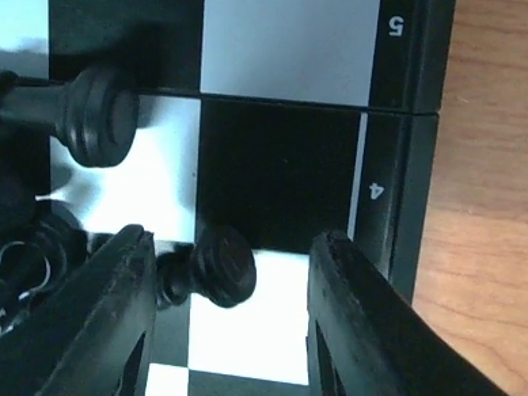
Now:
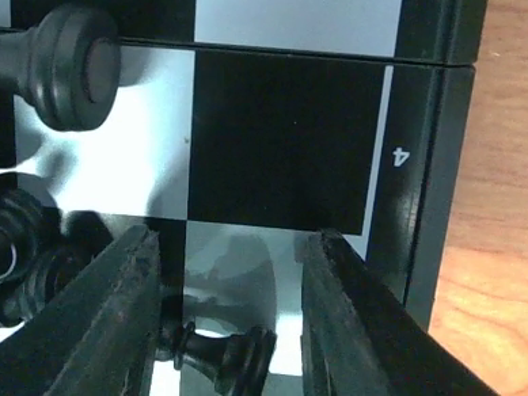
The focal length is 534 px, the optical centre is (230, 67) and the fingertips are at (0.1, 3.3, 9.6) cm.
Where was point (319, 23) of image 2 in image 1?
[305, 78]
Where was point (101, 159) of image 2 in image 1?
[122, 189]
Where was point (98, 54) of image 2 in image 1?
[121, 104]
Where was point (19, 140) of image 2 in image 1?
[53, 172]
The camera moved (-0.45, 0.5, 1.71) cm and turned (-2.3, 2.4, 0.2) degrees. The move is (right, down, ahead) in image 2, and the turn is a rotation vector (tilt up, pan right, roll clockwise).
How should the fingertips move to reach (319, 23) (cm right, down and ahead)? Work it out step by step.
Match in image 1: (305, 78)
Lens distortion: small
Corrected for the turn = (305, 78) rotated by (2.3, -2.4, -0.2) degrees = (282, 56)
Parallax in x = 282 − 319 = -37 px
Pixels from centre = 282 − 230 = 52 px
Depth = (focal length × move right − pixels from centre × move ahead) ÷ parallax = (534 × (-0.45) − 52 × 1.71) ÷ (-37) = (-240.3 − 88.92) ÷ (-37) = -329.22 ÷ (-37) = 8.9 cm
Right of the camera = (x − centre x) × depth ÷ focal length = (319 − 230) × 8.9 ÷ 534 = 1.5 cm
Down from the camera = (y − centre y) × depth ÷ focal length = (23 − 67) × 8.9 ÷ 534 = -0.7 cm
Offset = (right, down, depth) − fingertips = (1.5, -0.7, 8.9) − (0.1, 3.3, 9.6) = (1.4, -4.0, -0.7) cm
Would the fingertips close on that exact spot? no
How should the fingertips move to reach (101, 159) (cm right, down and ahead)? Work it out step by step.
Match in image 1: (122, 189)
Lens distortion: small
Corrected for the turn = (122, 189) rotated by (2.3, -2.4, -0.2) degrees = (100, 168)
Parallax in y = 168 − 159 = 9 px, too small to triangulate
Depth by eye ≈ 9.5 cm
Right of the camera = (x − centre x) × depth ÷ focal length = (101 − 230) × 9.5 ÷ 534 = -2.3 cm
Down from the camera = (y − centre y) × depth ÷ focal length = (159 − 67) × 9.5 ÷ 534 = 1.6 cm
Offset = (right, down, depth) − fingertips = (-2.3, 1.6, 9.5) − (0.1, 3.3, 9.6) = (-2.4, -1.7, -0.1) cm
Would the fingertips close on that exact spot? maybe
